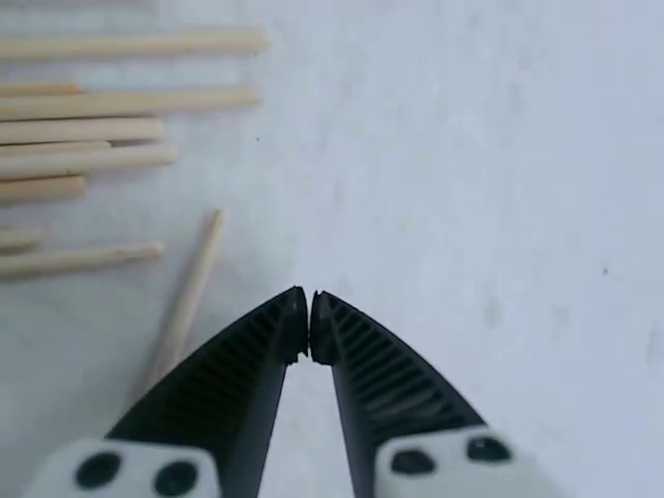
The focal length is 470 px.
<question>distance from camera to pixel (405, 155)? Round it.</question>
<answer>~17 cm</answer>
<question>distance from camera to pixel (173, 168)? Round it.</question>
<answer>~15 cm</answer>
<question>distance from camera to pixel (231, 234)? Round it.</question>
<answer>~15 cm</answer>
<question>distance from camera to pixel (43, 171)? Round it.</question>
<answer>~13 cm</answer>
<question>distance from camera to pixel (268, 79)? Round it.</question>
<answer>~16 cm</answer>
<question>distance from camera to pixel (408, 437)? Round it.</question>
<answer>~8 cm</answer>
